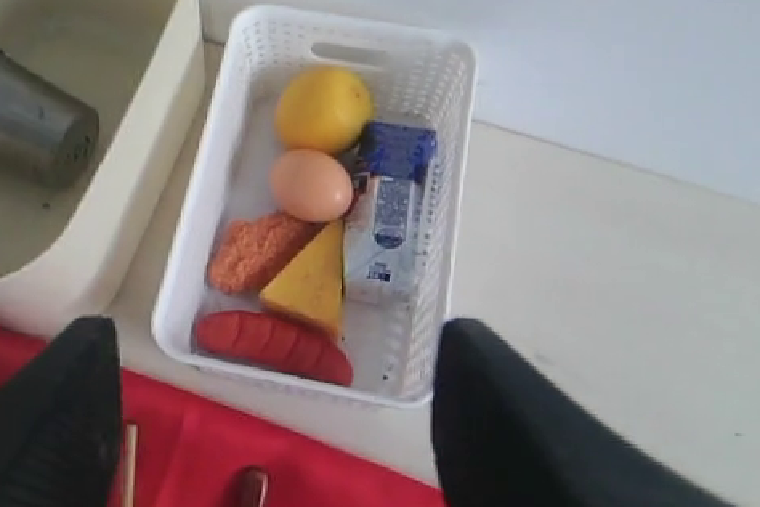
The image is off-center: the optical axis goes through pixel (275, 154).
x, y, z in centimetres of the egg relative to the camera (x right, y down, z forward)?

(2.3, 1.8, 47.0)

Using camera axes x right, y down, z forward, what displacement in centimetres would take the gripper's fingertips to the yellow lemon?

(3.1, -6.3, 36.5)

